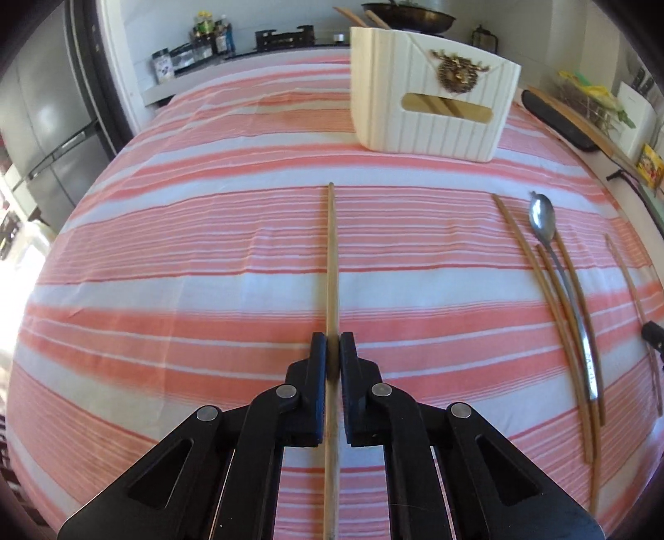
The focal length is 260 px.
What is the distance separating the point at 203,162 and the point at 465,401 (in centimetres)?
29.7

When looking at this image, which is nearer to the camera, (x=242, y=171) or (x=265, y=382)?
(x=265, y=382)

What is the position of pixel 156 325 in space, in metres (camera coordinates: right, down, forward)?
(-0.108, 0.031, 0.131)

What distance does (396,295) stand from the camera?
0.140 metres

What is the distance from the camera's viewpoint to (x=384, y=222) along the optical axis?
0.171 metres

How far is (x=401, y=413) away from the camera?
0.063 metres

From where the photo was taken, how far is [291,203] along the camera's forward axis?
0.184m

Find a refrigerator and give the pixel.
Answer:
(45,136)

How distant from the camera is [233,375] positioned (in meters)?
0.117

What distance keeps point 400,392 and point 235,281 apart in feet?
0.374

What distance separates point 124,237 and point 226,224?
0.364 feet

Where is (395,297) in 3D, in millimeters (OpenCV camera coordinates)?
(37, 12, 139)

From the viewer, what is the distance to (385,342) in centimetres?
12.5

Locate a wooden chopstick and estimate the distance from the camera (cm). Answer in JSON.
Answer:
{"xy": [330, 256], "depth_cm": 15.3}

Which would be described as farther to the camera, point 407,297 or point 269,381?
point 407,297

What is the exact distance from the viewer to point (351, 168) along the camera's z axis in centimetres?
20.7

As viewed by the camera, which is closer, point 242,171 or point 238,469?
point 238,469

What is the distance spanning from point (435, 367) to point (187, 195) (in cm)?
23.3

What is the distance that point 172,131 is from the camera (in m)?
0.306

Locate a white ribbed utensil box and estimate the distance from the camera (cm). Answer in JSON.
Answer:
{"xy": [430, 94], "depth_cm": 16.8}
